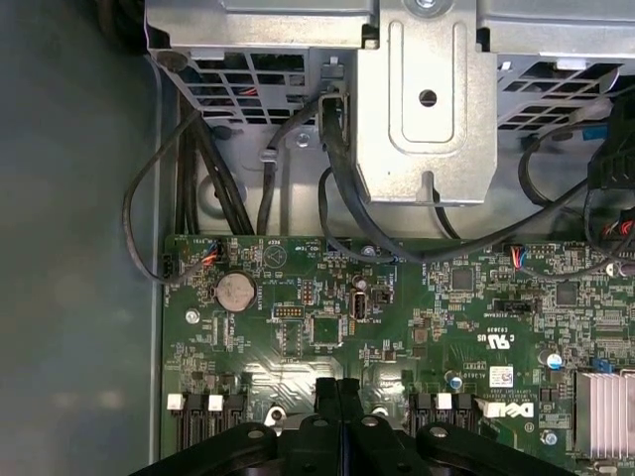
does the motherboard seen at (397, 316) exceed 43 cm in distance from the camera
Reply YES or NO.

NO

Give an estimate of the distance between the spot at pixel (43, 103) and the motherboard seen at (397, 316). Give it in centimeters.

17.8 cm

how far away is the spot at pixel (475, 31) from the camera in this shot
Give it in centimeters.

13.4 cm

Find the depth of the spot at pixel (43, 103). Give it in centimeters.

11.5 cm

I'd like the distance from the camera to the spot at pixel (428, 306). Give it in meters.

0.214 m

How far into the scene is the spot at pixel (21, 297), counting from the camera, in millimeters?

105 mm

